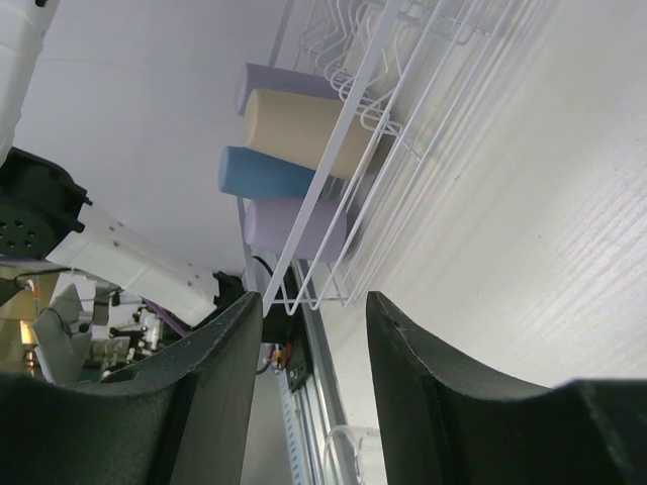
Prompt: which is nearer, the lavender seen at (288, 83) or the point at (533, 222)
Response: Out of the lavender seen at (288, 83) and the point at (533, 222), closest to the camera is the point at (533, 222).

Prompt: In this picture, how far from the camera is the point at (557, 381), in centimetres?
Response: The depth of the point at (557, 381) is 23.1 cm.

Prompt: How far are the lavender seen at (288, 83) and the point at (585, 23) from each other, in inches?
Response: A string stretched from the lavender seen at (288, 83) to the point at (585, 23) would measure 11.9 in.

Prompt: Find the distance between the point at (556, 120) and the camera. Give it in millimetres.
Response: The distance between the lens and the point at (556, 120) is 257 mm.

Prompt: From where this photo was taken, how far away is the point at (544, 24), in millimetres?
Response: The depth of the point at (544, 24) is 276 mm.

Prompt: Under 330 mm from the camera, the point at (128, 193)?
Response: no

